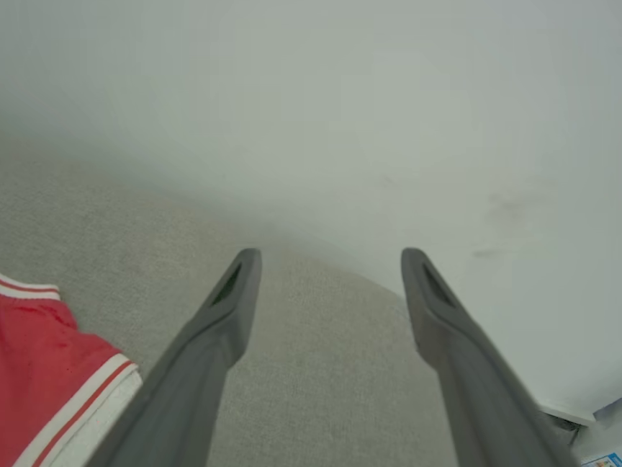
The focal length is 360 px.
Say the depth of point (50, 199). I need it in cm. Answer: 35.2 centimetres.
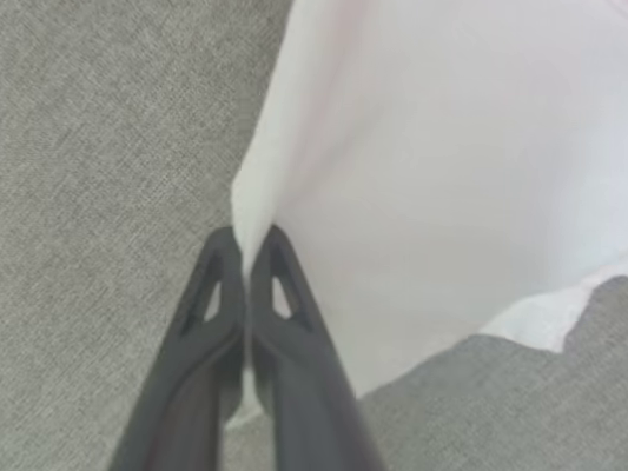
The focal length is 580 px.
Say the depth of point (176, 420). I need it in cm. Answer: 6.8 centimetres.
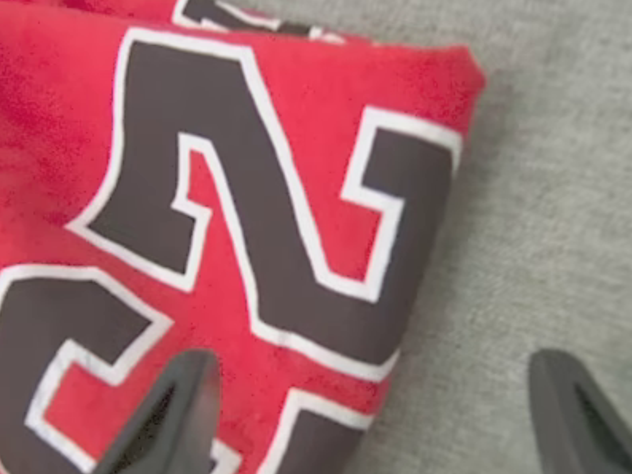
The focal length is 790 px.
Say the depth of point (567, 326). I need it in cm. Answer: 12.9 centimetres.
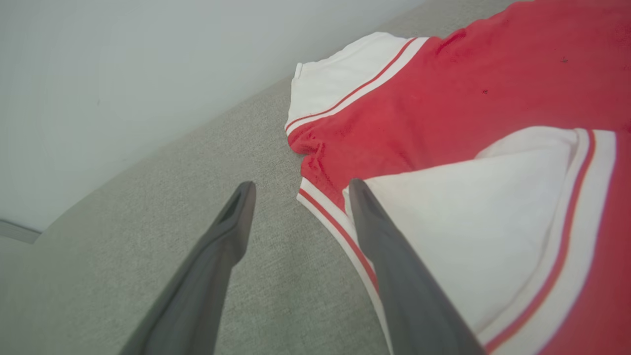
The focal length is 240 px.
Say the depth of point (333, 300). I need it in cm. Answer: 13.8 centimetres.
